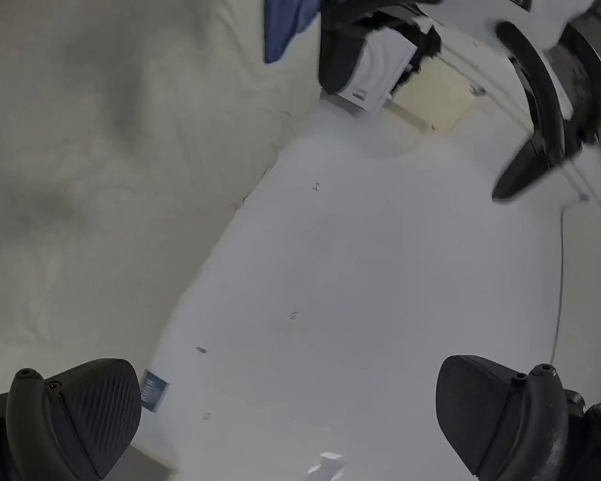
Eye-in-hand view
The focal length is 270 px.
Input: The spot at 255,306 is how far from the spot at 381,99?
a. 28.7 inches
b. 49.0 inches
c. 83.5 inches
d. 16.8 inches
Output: b
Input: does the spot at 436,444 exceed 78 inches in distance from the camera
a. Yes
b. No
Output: b
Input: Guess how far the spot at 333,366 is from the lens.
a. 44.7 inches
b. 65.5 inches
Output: a
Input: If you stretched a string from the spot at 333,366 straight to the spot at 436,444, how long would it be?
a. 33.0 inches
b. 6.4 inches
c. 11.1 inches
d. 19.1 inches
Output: a
